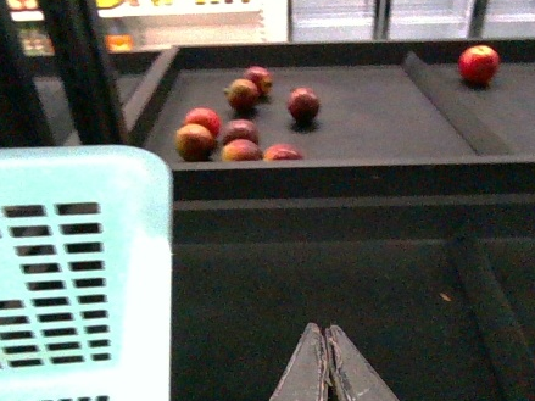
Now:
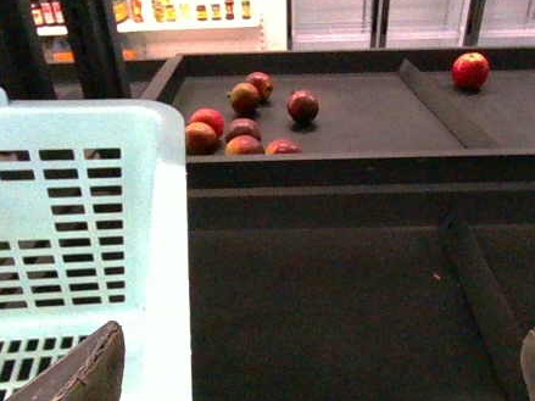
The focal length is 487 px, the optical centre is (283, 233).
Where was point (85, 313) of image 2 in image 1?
[66, 373]
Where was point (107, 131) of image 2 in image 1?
[81, 183]
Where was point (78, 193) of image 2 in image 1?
[52, 251]
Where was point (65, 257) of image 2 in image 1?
[40, 317]
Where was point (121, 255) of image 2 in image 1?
[103, 313]
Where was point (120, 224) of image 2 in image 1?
[101, 282]
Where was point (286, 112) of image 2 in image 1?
[287, 110]
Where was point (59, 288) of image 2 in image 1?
[35, 348]
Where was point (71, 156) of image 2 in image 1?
[41, 212]
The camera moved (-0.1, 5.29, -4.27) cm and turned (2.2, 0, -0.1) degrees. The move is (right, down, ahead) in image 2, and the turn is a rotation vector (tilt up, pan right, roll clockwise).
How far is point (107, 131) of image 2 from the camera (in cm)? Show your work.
Same point in image 1: (81, 183)
Lens distortion: small
With the camera's turn undone = (81, 183) rotated by (-2.2, 0, 0.1) degrees = (82, 201)
Parallax in y = 201 − 131 = 70 px
Pixels from centre = 201 − 233 = -32 px
Depth = (focal length × move down − pixels from centre × move ahead) ÷ parallax = (487 × 5.29 − (-32) × (-4.27)) ÷ 70 = (2576.23 − 136.64) ÷ 70 = 2439.59 ÷ 70 = 34.9 cm
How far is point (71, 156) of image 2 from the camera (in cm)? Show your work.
Same point in image 1: (41, 212)
Lens distortion: small
With the camera's turn undone = (41, 212) rotated by (-2.2, 0, 0.1) degrees = (41, 230)
Parallax in y = 230 − 156 = 74 px
Pixels from centre = 230 − 233 = -3 px
Depth = (focal length × move down − pixels from centre × move ahead) ÷ parallax = (487 × 5.29 − (-3) × (-4.27)) ÷ 74 = (2576.23 − 12.81) ÷ 74 = 2563.42 ÷ 74 = 34.6 cm
